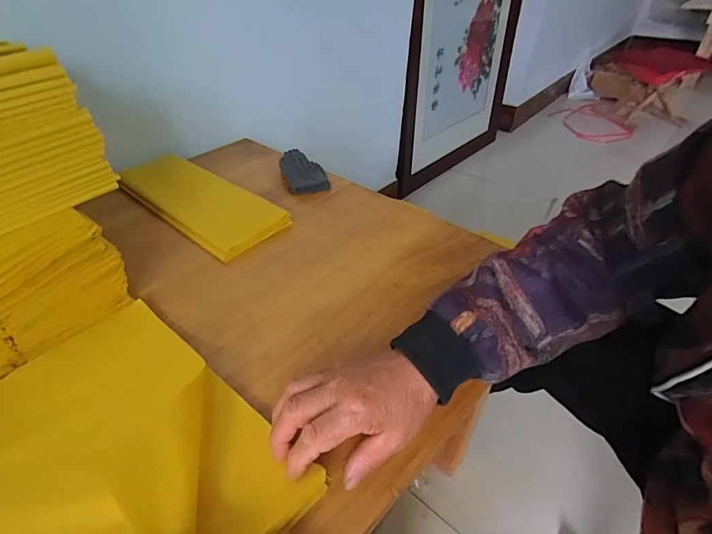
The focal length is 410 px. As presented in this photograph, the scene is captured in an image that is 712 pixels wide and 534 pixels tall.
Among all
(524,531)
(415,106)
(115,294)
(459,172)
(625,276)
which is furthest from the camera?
(459,172)

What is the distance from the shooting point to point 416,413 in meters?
0.320

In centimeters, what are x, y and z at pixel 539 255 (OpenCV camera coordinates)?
(14.4, -1.0, 34.7)

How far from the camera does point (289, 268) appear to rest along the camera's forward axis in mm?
519

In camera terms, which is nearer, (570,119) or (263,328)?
(263,328)

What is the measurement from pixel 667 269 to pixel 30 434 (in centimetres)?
50.9

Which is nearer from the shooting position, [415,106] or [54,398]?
[54,398]

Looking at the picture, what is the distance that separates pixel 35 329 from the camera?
38.1 cm

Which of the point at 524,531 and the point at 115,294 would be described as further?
the point at 524,531

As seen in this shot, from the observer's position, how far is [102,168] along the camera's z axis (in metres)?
0.411

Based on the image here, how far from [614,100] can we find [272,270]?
7.805 ft

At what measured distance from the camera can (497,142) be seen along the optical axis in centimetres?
195.2

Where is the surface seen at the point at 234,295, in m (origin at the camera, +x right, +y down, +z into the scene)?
(-0.148, 0.034, 0.478)

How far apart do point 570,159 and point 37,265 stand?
2.120m

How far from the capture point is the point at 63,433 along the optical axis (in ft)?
1.054

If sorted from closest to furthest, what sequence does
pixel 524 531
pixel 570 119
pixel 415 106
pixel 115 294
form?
pixel 115 294 < pixel 524 531 < pixel 415 106 < pixel 570 119

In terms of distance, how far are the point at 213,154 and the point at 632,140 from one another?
1.970 meters

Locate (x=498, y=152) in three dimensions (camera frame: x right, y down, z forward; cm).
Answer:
(62.5, -51.3, 191.2)

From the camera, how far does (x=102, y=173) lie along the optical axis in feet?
1.355

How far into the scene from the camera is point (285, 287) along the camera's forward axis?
1.616 feet

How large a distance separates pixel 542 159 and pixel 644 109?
23.24 inches

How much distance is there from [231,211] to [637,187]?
0.458m

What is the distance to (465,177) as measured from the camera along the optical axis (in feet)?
5.695
